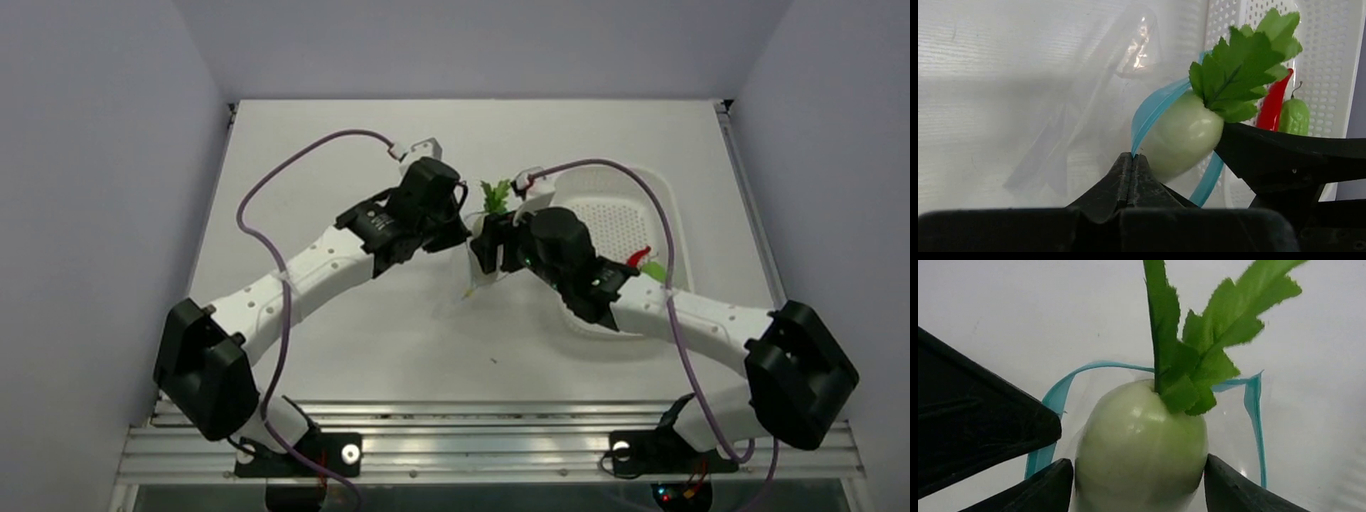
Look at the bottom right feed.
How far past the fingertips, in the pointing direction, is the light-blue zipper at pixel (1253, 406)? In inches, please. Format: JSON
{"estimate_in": 4.7}
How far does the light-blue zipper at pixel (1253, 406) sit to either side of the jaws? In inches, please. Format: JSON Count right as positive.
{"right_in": 4.0}
